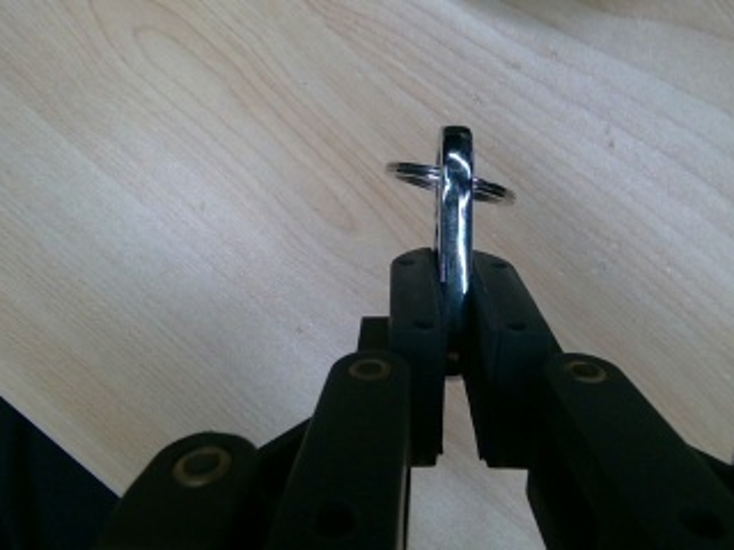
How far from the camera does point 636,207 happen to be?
16.3 cm

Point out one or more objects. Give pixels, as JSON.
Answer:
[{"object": "thin key ring", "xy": [420, 173]}, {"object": "shiny metal clasp", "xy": [455, 200]}]

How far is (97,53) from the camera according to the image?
18.3cm

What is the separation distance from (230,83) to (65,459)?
15.9 centimetres

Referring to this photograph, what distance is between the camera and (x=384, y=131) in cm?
17.2

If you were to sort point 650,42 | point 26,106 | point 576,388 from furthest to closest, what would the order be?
point 26,106
point 650,42
point 576,388

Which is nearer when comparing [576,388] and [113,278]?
[576,388]

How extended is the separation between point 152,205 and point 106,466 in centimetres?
10.0

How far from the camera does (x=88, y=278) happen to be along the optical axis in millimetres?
190

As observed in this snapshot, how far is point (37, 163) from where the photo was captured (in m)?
0.189

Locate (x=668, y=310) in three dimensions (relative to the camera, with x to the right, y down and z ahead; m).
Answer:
(0.104, 0.012, 0.164)

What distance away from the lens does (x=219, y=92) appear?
0.586ft

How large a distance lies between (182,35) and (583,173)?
0.482 feet

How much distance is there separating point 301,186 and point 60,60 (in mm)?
97

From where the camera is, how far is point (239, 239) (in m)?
0.181

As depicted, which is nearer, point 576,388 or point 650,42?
point 576,388

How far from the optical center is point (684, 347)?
16.4cm

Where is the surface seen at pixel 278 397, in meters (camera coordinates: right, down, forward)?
(-0.032, 0.044, 0.184)
